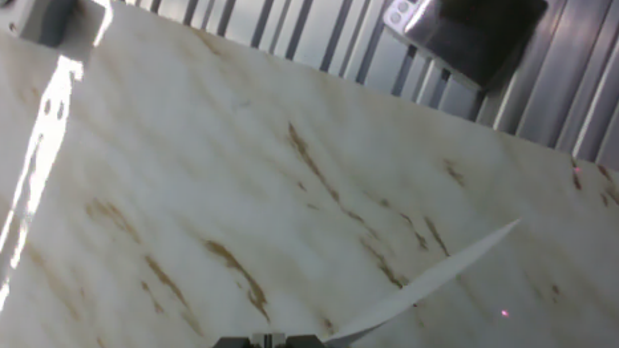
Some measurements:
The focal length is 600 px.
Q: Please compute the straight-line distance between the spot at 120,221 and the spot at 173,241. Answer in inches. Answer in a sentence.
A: The direct distance between the spot at 120,221 and the spot at 173,241 works out to 2.6 inches.
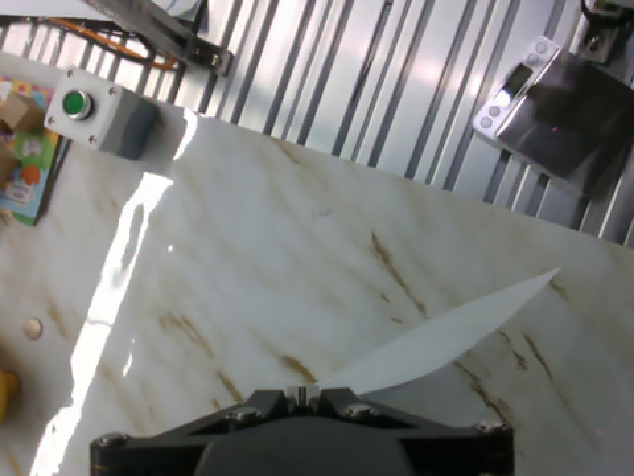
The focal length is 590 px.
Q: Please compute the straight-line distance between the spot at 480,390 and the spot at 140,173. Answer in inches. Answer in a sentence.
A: The direct distance between the spot at 480,390 and the spot at 140,173 works out to 16.7 inches.
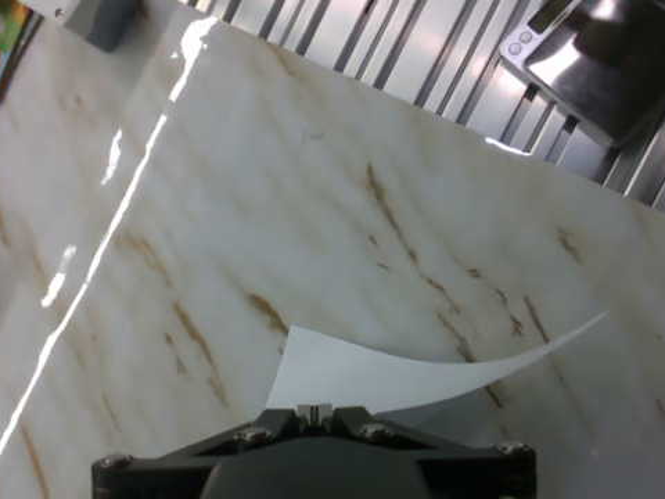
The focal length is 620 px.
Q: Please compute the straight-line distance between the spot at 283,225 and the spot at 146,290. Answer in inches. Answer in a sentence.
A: The direct distance between the spot at 283,225 and the spot at 146,290 works out to 5.8 inches.
